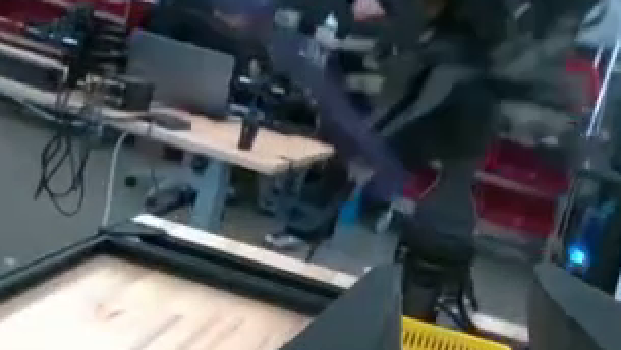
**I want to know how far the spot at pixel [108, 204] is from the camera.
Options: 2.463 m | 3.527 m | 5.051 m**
3.527 m

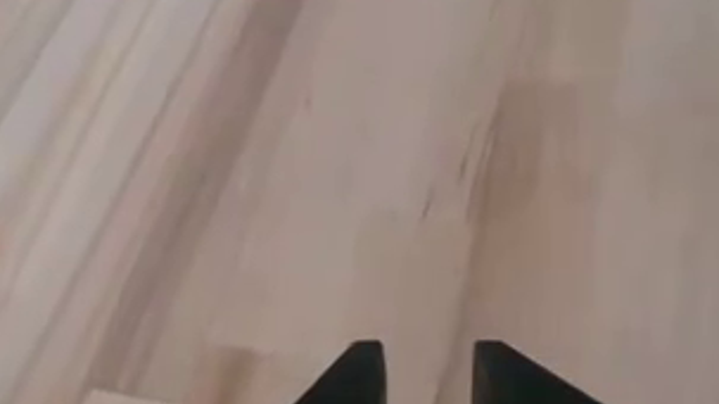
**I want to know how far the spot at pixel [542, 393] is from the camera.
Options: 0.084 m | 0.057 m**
0.084 m

